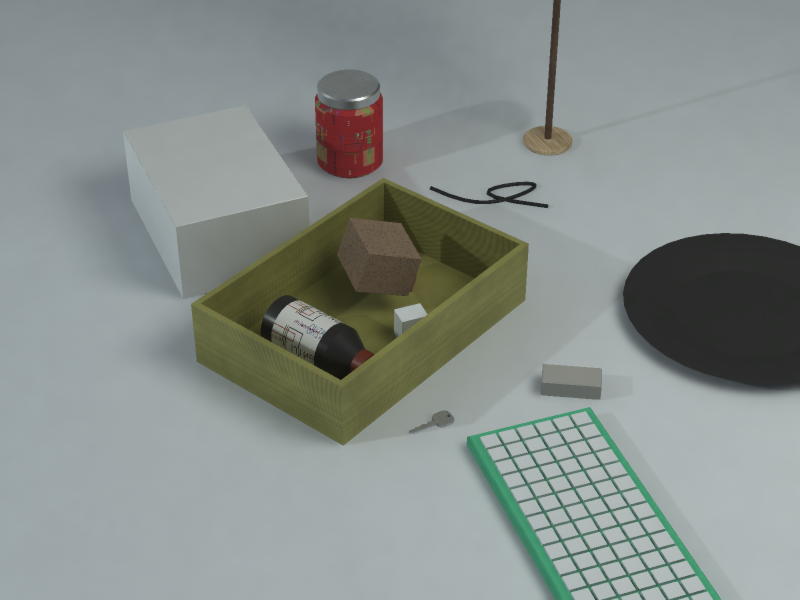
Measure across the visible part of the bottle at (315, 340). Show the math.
Actual size ≈ 5.0 cm
Edge pixels: (305, 360), (329, 316)
Size in the image = √((329 - 305)² + (360 - 316)²) = 50 px
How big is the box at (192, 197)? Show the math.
Actual size ≈ 17.2 cm
Edge pixels: (144, 223), (277, 153)
Size in the image = √((277 - 144)² + (223 - 153)²) = 150 px
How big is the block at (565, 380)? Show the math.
Actual size ≈ 5.8 cm
Edge pixels: (542, 379), (601, 384)
Size in the image = √((601 - 542)² + (384 - 379)²) = 59 px
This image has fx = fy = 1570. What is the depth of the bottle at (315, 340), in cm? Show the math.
Depth = focal length · actual size / size in the image = 1570 · 5.0 / 50 = 157.0 cm
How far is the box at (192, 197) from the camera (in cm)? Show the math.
Depth = focal length · actual size / size in the image = 1570 · 17.2 / 150 = 180.0 cm
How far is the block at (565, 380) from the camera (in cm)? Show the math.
Depth = focal length · actual size / size in the image = 1570 · 5.8 / 59 = 154.3 cm
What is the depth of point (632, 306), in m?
1.673
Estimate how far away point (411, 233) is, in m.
1.765
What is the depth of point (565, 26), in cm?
220.7
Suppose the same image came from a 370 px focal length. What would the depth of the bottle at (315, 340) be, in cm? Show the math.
Depth = focal length · actual size / size in the image = 370 · 5.0 / 50 = 37.0 cm
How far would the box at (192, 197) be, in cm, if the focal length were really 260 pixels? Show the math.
Depth = focal length · actual size / size in the image = 260 · 17.2 / 150 = 29.8 cm
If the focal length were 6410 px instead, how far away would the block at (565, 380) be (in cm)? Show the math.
Depth = focal length · actual size / size in the image = 6410 · 5.8 / 59 = 630.1 cm
